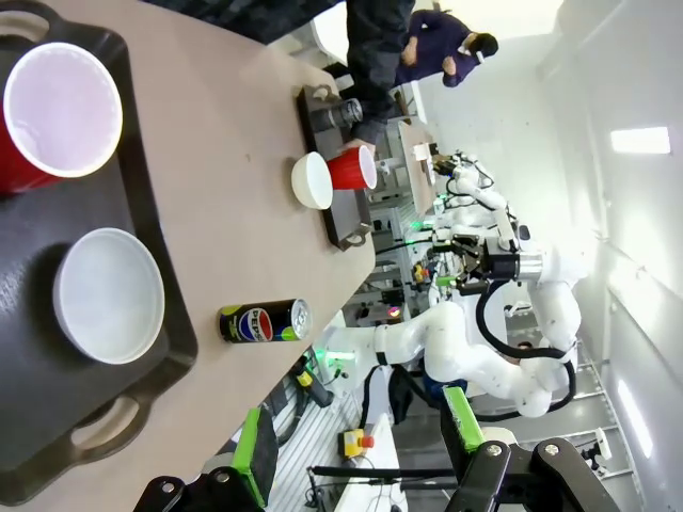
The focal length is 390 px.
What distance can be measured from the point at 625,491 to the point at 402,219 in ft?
11.007

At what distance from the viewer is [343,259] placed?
42.61 inches

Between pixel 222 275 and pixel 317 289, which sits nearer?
pixel 222 275

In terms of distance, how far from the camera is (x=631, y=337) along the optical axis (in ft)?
9.669

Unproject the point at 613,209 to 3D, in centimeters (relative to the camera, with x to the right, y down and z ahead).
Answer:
(279.6, -54.7, 313.6)

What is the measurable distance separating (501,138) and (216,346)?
460.8cm

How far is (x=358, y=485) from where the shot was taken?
1111mm

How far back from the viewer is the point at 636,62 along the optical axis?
2.214m

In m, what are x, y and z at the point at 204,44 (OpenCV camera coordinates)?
(-0.223, -0.383, 0.573)

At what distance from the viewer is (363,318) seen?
9.792ft

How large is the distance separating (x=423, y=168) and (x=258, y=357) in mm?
2385

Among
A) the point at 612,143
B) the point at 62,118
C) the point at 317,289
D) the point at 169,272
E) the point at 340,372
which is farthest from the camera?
the point at 612,143

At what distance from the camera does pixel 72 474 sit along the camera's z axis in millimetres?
268

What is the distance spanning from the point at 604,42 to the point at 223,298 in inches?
158.99

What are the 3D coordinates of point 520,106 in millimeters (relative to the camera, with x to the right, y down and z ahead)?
(2258, -1910, 4034)

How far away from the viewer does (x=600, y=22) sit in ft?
8.286

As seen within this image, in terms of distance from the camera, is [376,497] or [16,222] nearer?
[16,222]

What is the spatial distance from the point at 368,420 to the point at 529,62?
4460 millimetres

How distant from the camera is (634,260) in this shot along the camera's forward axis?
2839 millimetres

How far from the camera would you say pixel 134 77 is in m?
0.414

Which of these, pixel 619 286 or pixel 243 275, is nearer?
pixel 243 275

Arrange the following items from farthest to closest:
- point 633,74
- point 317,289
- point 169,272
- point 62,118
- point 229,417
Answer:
point 633,74 > point 317,289 > point 229,417 > point 169,272 > point 62,118

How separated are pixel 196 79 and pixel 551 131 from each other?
4.678 metres
